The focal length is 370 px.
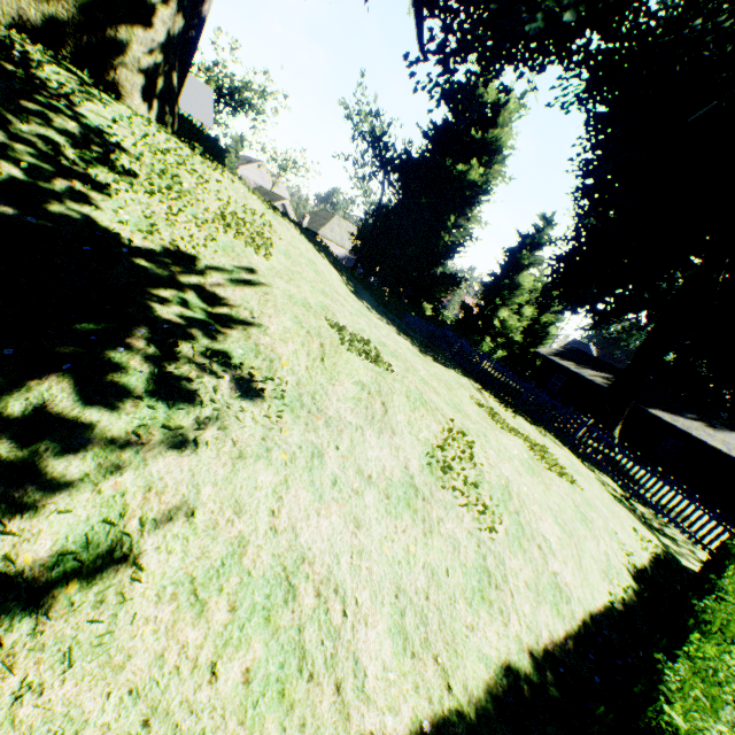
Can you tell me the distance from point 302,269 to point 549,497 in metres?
7.75

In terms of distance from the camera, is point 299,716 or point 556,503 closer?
point 299,716

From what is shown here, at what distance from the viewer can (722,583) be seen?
5.82m

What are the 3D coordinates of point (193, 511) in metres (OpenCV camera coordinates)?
(-1.57, 1.30, 3.33)

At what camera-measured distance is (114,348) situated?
157 inches

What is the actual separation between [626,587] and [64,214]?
11388 mm

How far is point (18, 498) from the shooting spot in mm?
2707

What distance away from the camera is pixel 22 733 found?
6.88ft

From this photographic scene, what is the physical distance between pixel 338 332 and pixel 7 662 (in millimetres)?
5365

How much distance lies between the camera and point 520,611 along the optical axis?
16.0 feet

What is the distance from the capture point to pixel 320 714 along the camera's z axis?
3002mm

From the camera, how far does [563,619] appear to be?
5383 mm

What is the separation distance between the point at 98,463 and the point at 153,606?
4.13 ft

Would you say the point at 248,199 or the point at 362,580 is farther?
the point at 248,199

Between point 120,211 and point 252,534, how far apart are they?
5.70 m

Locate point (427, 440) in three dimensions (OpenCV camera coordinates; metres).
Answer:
(0.95, 1.15, 5.80)

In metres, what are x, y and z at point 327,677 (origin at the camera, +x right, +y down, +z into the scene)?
(-0.34, 2.68, 3.18)

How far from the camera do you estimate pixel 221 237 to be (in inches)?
295

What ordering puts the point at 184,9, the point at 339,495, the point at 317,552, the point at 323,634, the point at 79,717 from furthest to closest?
the point at 184,9, the point at 339,495, the point at 317,552, the point at 323,634, the point at 79,717

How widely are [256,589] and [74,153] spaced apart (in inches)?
299

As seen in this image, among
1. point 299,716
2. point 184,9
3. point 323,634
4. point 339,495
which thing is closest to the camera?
point 299,716

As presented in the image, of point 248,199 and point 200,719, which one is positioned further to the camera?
point 248,199

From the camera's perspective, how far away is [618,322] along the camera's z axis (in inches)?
1170
